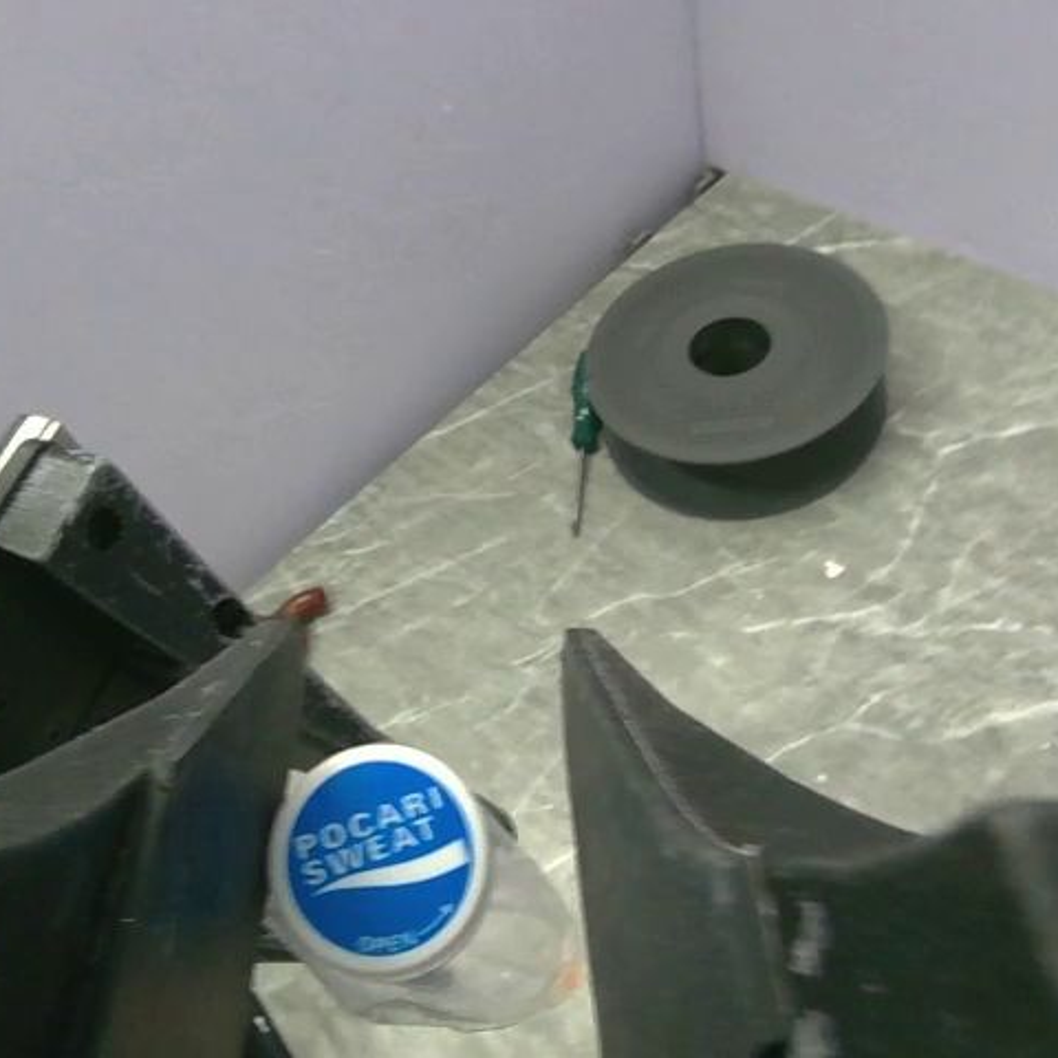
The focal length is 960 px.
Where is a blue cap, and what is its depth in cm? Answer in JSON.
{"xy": [380, 836], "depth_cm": 12.8}
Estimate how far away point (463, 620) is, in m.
0.67
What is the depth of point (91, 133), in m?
0.54
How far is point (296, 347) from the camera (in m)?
0.69
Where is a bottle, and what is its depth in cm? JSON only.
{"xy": [417, 913], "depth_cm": 12.5}
